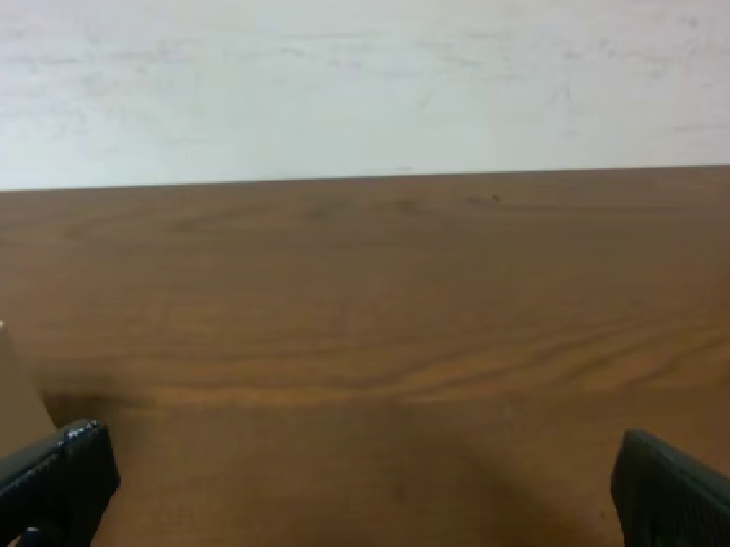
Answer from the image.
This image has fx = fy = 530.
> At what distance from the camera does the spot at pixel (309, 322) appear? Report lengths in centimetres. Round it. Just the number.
39
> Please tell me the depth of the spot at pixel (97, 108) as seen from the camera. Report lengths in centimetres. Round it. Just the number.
55
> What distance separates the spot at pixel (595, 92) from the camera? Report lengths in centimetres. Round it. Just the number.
58
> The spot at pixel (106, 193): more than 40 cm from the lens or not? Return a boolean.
true
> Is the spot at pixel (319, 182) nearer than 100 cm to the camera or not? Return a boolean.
true
